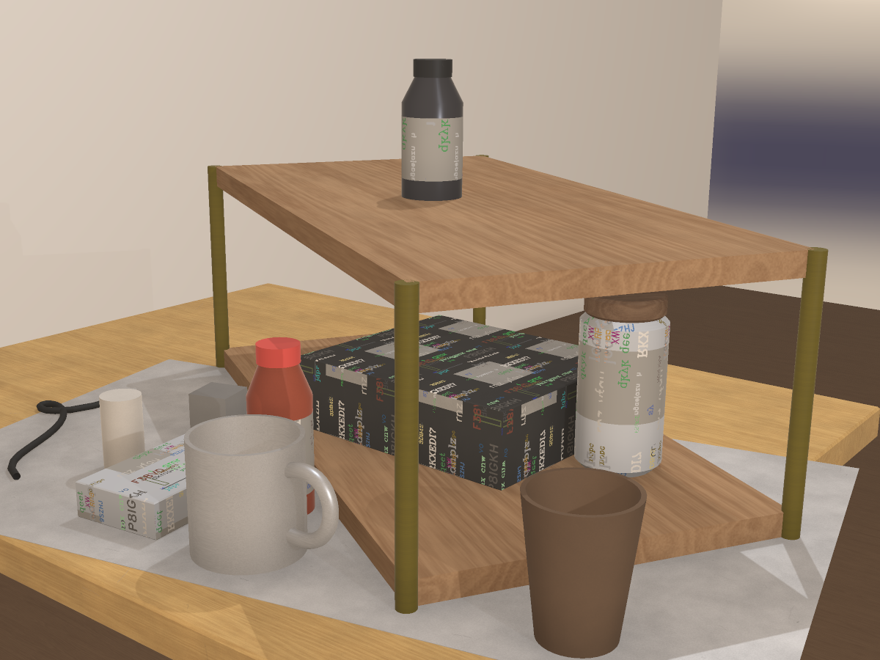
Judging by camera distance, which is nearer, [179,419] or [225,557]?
[225,557]

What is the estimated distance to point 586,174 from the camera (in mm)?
4836

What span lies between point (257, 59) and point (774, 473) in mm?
2860

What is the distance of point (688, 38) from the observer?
5.229m

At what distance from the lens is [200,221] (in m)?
3.425

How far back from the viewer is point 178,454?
2.738ft

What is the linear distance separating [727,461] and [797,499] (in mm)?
142

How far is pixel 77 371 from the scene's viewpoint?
111.2 cm

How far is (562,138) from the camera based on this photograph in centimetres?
466.6

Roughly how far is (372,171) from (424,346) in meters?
0.208

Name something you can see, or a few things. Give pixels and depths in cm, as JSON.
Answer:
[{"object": "box", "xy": [466, 398], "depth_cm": 80.7}, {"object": "bottle", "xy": [432, 133], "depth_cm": 88.1}]

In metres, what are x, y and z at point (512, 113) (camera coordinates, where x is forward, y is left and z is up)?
(4.407, -0.276, 0.820)

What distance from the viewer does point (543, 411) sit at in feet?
2.693

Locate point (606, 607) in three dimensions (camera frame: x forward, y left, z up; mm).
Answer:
(616, -88, -147)

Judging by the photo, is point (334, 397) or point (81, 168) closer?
point (334, 397)

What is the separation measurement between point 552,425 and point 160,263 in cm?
267.9

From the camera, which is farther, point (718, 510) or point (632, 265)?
point (718, 510)

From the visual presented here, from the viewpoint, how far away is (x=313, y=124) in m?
3.680
